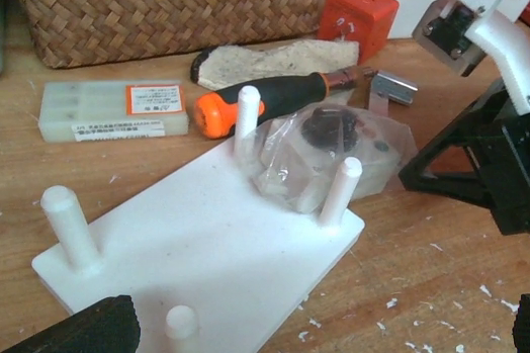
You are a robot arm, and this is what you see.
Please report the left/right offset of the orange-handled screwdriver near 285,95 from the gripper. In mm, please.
left 33 mm
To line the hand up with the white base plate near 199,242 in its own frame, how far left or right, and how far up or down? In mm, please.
left 75 mm, down 66 mm
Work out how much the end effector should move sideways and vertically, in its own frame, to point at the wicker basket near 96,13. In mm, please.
left 178 mm, up 55 mm
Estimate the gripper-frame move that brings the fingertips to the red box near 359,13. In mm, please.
right 32 mm, up 48 mm, forward 353 mm
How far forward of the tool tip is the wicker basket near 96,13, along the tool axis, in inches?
9.9 in
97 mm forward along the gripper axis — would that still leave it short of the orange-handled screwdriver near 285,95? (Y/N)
Y
